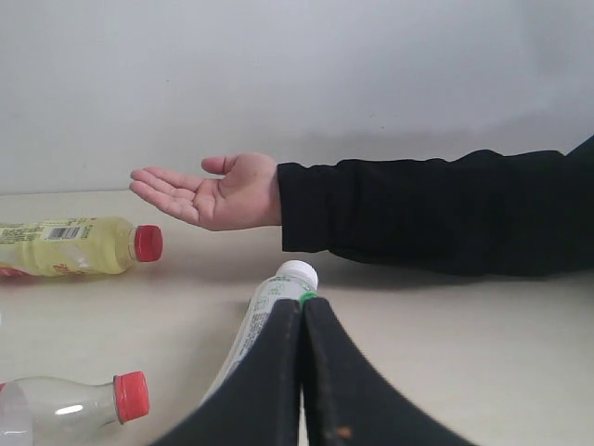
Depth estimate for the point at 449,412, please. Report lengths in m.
Approximately 0.332m.
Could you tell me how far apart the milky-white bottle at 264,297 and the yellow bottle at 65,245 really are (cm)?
~24.6cm
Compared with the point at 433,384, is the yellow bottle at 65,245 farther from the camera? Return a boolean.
true
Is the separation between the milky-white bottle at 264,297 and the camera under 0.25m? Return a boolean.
false
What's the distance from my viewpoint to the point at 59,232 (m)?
I'd estimate 0.486m.
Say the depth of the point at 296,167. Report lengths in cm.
Estimated at 42.5cm.
